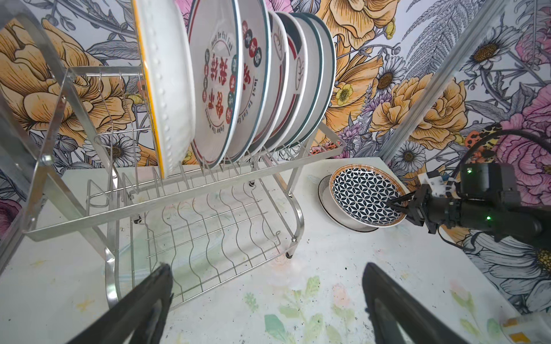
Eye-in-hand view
Would the hand remain short of the dish rack at (x=215, y=221) following a 80cm forward move along its axis? Answer yes or no. No.
How far apart sideways are the gripper tips and the dish rack at (x=215, y=221), and in what direction? Answer in centimeters. A rough figure will do. 13cm left.
